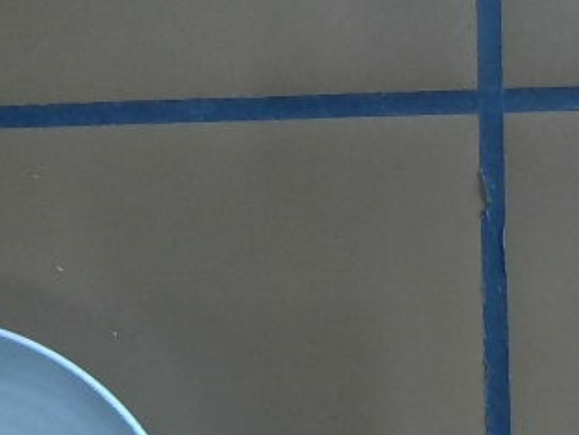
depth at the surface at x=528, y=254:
13.4 in.
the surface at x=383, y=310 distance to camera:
13.8 in.
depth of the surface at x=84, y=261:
14.7 in.
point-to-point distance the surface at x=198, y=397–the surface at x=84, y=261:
2.9 in.
